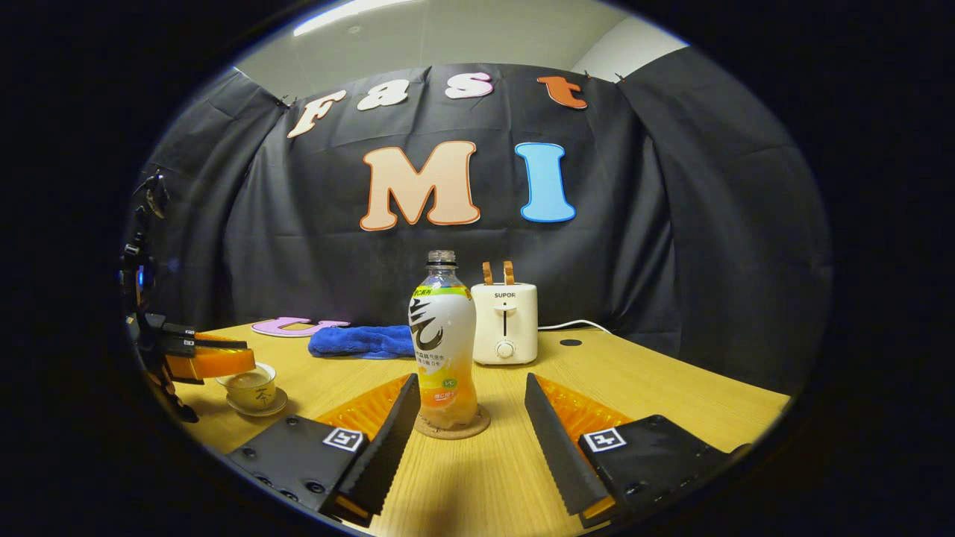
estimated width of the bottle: 5.5 cm
